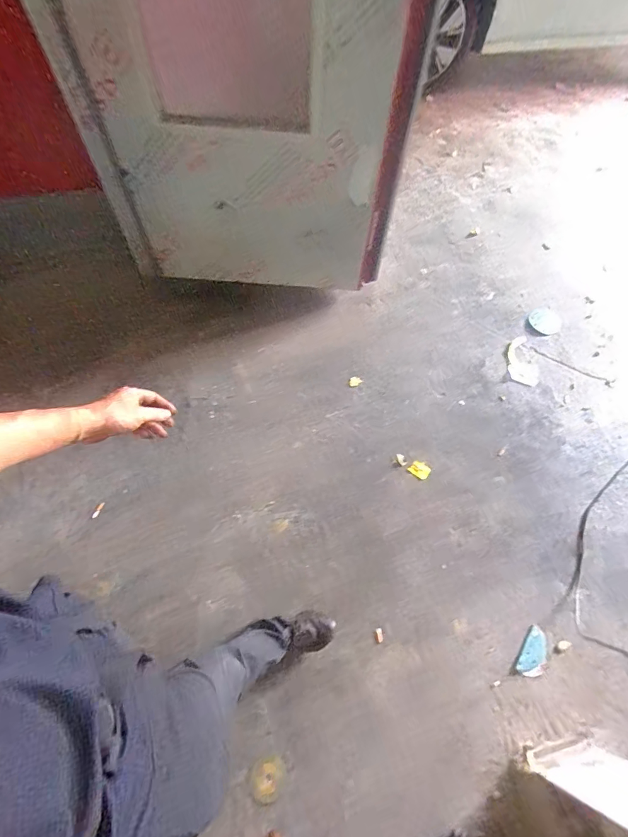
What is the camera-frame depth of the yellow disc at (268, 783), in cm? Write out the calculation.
Opposite edges: (276, 756), (260, 804)
Physical span across the line of sight ~ 13.9 cm
Apparent span = sqrt((276 - 260)**2 + (804 - 756)**2) = 51 px
Focal length ~ 390 px
Depth = focal length * physical span / apparent span = 390 * 13.9 / 51 = 106.3 cm
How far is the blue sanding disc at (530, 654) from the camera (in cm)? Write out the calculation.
Opposite edges: (540, 627), (522, 676)
Physical span across the line of sight ~ 16.5 cm
Apparent span = sqrt((540 - 522)**2 + (676 - 627)**2) = 52 px
Depth = focal length * physical span / apparent span = 390 * 16.5 / 52 = 123.8 cm
